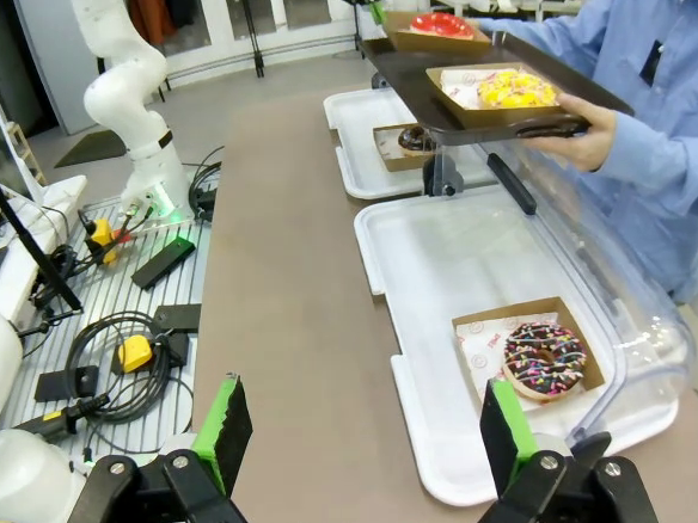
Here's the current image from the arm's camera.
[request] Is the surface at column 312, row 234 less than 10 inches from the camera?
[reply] No.
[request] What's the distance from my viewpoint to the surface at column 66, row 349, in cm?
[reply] 74.1 centimeters.
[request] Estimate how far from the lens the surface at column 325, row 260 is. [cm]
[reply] 63.2 centimeters.
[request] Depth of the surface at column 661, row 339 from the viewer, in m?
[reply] 0.279 meters.
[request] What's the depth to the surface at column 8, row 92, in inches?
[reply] 131.5 inches.
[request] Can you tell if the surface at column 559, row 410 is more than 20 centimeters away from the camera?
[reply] Yes.
